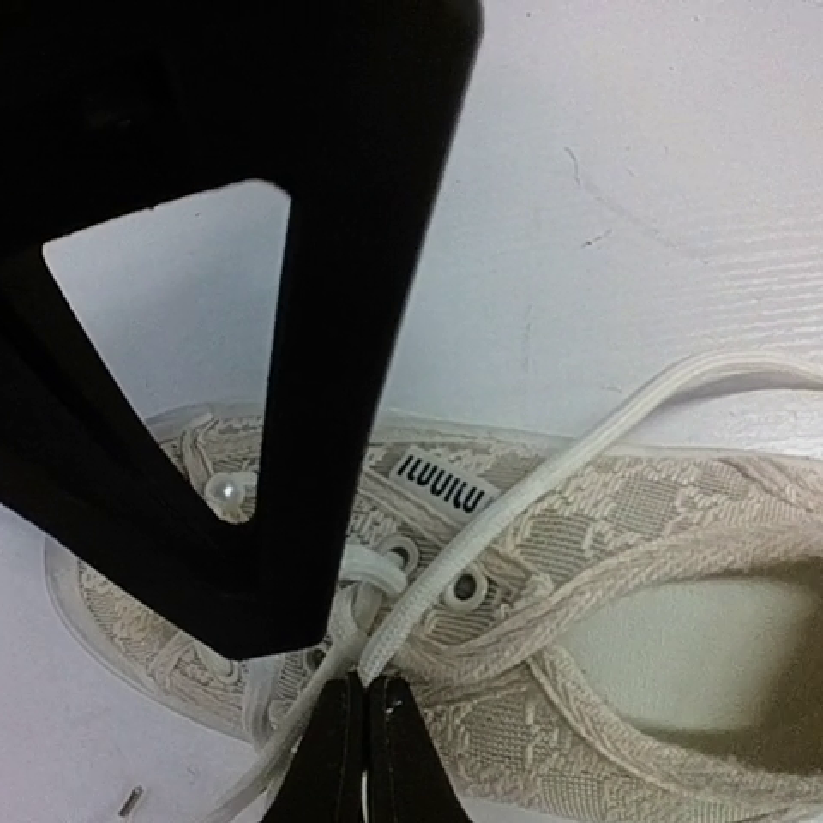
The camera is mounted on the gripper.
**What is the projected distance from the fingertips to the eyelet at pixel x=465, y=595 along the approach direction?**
9 millimetres

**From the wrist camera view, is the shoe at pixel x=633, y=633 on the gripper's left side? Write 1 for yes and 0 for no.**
0

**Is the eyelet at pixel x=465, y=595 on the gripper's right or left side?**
Right

